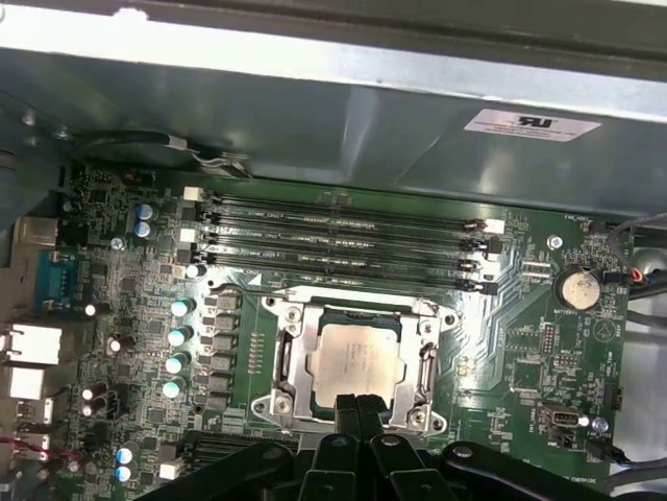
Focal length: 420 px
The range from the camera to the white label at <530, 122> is 105 millimeters.
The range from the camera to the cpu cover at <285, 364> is 212 millimeters.
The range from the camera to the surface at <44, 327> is 184 millimeters.
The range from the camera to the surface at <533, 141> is 119 millimeters.
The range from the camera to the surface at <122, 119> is 149 millimeters.
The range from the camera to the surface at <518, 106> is 70 millimeters.
